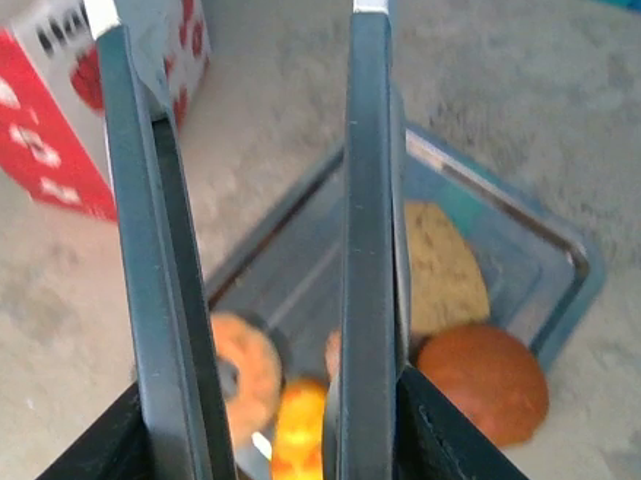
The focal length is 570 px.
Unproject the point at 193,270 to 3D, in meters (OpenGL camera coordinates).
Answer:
(-0.021, -0.005, -0.095)

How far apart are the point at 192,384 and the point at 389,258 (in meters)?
0.033

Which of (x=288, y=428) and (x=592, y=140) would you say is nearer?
(x=288, y=428)

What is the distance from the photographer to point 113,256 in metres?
0.505

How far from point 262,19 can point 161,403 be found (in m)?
0.592

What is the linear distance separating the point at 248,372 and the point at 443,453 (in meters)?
0.390

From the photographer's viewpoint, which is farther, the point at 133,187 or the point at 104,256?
the point at 104,256

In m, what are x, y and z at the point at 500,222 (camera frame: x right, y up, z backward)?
(0.160, 0.016, -0.528)

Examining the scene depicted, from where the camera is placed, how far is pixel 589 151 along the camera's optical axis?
0.559 m

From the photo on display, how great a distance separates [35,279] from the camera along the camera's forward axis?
0.494 metres

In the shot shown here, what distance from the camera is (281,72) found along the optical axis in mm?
583

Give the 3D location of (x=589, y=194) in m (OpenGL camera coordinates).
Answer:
(0.245, 0.042, -0.543)

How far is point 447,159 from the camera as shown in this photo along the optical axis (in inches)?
21.43

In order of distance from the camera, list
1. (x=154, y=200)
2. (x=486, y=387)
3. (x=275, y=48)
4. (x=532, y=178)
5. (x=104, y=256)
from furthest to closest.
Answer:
(x=275, y=48), (x=532, y=178), (x=104, y=256), (x=486, y=387), (x=154, y=200)

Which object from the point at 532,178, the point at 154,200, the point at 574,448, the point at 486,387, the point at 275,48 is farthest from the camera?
the point at 275,48

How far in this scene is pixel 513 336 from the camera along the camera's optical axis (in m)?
0.458

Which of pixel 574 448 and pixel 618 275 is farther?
pixel 618 275

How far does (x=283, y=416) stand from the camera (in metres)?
0.435

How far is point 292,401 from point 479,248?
213 mm

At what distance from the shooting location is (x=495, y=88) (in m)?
0.582

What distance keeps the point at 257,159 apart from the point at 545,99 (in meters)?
0.292

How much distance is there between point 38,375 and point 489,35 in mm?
548

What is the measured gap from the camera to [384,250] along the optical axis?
0.085 meters
